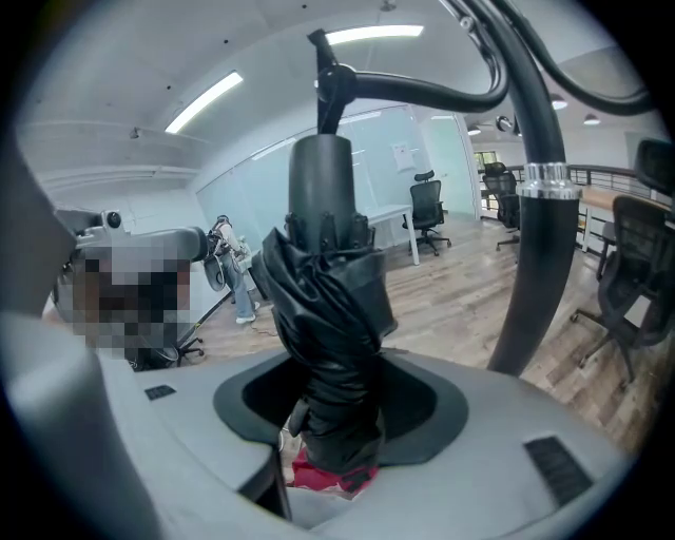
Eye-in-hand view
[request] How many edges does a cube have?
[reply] Twelve
[request] How much distance separates the camera from the spot at (327, 315)? Measure in cm.
[reply] 8 centimetres
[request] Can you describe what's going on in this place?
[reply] This is a fisheye view of a bright, office-like room with a wood-look floor and frosted glass panels. A dark upright piece wrapped in wrinkled black material stands in the middle, rising from a grey surface. Black chairs are on the right, and a person stands towards the left, near a blurred-out patch.
[request] How far is the spot at (327, 315) to pixel (312, 382)? Measure in cm.
[reply] 5 centimetres
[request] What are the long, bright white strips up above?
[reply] Ceiling lights
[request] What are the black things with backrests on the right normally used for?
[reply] Sitting on
